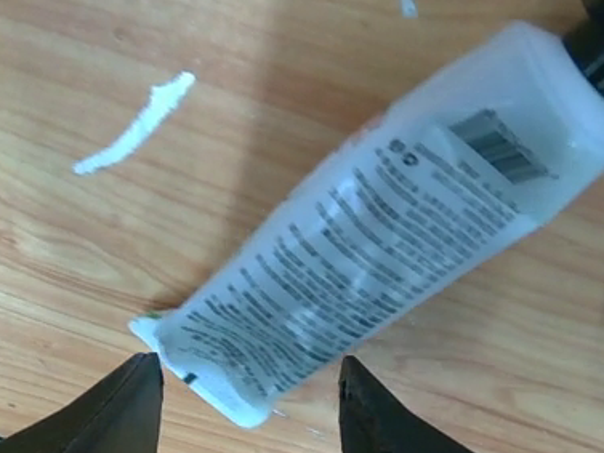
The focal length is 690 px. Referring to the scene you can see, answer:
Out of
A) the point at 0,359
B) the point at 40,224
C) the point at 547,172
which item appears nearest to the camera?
the point at 547,172

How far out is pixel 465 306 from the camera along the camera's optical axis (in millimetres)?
141

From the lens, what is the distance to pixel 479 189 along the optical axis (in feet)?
0.356

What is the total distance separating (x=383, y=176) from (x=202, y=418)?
0.303 feet

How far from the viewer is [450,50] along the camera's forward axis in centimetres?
11.5

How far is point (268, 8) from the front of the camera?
0.382ft

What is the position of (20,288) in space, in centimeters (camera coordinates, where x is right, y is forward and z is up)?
(-6.7, 15.9, -1.5)

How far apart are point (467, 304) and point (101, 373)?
92 mm

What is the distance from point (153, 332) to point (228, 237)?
0.105 ft

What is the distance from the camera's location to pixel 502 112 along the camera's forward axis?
0.333 feet

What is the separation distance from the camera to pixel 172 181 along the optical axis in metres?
0.137

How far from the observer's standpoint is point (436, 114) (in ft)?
0.342

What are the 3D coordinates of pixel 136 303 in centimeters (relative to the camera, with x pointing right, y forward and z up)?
(-3.8, 15.5, -1.8)

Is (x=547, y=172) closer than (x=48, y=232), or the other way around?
(x=547, y=172)

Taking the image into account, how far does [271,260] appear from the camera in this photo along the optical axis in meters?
0.128

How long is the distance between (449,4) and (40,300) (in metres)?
0.111

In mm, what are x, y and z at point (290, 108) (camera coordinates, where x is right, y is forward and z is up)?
(-2, 125, 21)

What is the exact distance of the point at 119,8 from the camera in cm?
12.0

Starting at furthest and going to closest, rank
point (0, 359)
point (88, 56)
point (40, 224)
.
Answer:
point (0, 359)
point (40, 224)
point (88, 56)

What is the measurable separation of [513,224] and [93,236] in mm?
86

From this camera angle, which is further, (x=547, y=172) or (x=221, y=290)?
(x=221, y=290)

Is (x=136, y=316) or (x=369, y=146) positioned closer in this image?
(x=369, y=146)
